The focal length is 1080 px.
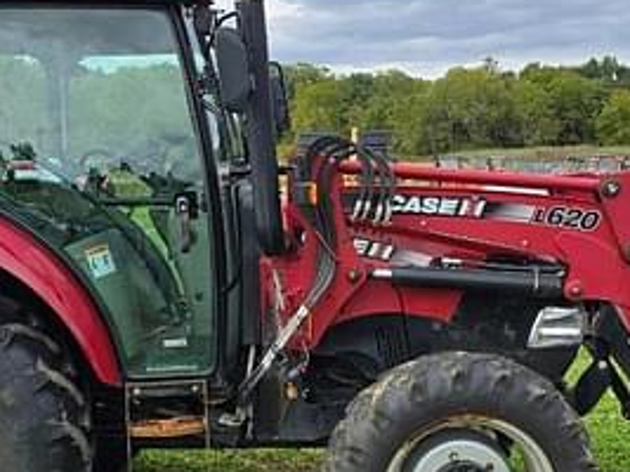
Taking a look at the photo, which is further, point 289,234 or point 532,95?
point 532,95

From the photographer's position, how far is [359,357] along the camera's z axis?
4.51 meters

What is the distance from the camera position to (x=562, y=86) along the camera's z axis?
7027 centimetres

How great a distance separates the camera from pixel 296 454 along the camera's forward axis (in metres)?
6.01

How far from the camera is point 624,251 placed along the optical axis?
423 centimetres

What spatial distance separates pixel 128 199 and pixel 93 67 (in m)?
0.52

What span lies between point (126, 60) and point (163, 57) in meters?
0.15

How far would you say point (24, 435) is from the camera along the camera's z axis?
384 cm

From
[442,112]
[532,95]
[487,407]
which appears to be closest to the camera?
[487,407]

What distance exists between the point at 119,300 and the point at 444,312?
4.33 ft

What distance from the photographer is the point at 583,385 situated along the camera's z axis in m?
4.58

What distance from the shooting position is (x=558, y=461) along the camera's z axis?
3858 mm

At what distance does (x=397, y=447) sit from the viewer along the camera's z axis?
383cm

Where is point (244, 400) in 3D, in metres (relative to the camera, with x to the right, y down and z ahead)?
(-0.29, 0.66, 4.30)

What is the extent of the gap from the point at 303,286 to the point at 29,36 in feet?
4.66

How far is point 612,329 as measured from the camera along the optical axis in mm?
4262

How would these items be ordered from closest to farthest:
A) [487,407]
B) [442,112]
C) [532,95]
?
[487,407] → [442,112] → [532,95]

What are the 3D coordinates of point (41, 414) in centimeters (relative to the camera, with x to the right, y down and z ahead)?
(-100, 65, 385)

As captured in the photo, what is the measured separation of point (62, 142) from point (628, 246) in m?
2.24

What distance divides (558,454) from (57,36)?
8.00 feet

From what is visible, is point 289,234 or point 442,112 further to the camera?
point 442,112

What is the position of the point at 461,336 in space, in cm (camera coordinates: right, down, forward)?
(61, 42, 449)
